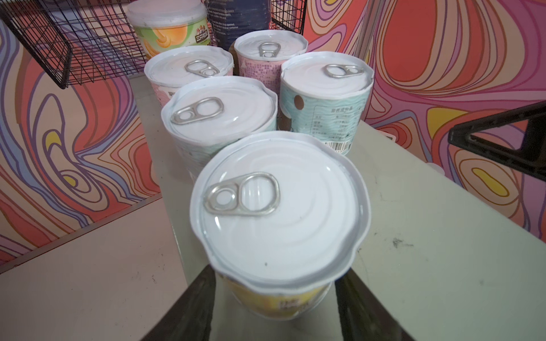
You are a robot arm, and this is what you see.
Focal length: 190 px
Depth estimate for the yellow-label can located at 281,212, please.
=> It's about 0.078 meters away.
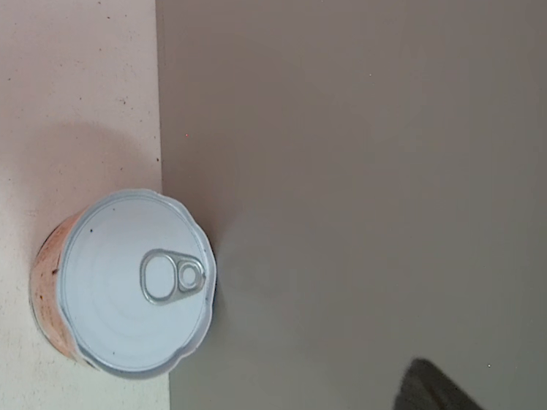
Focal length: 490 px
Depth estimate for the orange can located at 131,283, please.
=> It's about 0.213 meters away.
